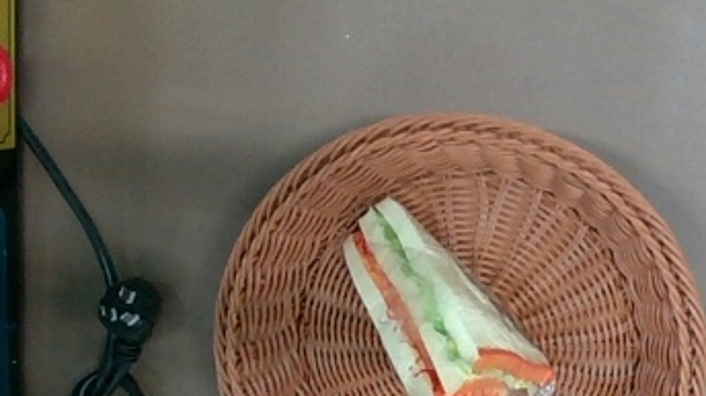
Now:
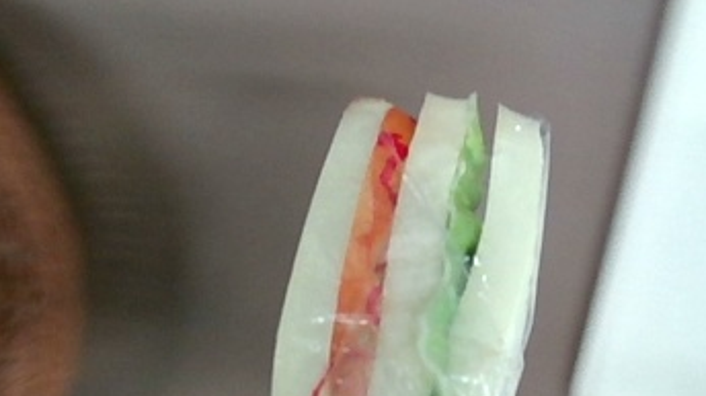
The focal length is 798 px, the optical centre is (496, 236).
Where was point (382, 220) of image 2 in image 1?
out of view
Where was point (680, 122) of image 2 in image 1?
out of view
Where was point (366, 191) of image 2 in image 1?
out of view
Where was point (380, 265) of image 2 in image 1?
out of view
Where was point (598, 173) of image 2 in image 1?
out of view
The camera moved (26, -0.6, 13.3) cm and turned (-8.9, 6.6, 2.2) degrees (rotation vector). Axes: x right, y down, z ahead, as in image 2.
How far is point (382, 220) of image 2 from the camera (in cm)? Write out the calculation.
Match in image 1: out of view, so can't triangulate
Depth by eye ≈ 15.4 cm
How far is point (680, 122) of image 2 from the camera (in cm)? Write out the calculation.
Match in image 1: out of view, so can't triangulate
Depth by eye ≈ 38.1 cm
